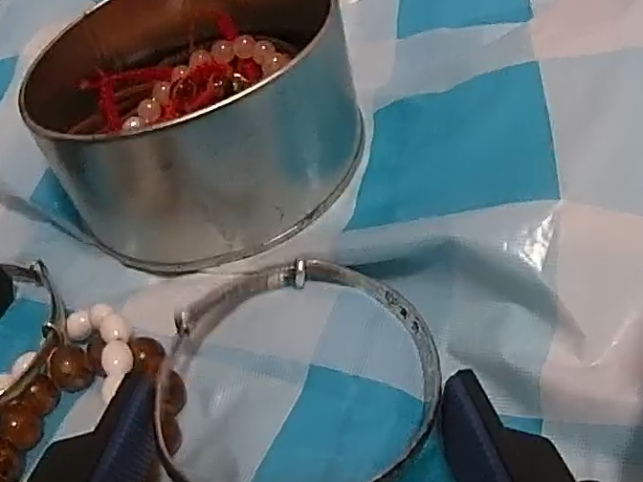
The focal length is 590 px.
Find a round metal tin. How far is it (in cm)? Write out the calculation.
Pixel: (200, 194)
Edge pixels: (56, 175), (348, 59)
Size in pixels = √((348 - 56)² + (175 - 59)²) = 314 px
Actual size ≈ 8.3 cm
Depth = focal length × actual size / size in pixels = 590 × 8.3 / 314 = 15.6 cm
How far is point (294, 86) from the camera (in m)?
0.14
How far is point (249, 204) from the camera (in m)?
0.15
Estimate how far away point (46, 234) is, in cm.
18.6
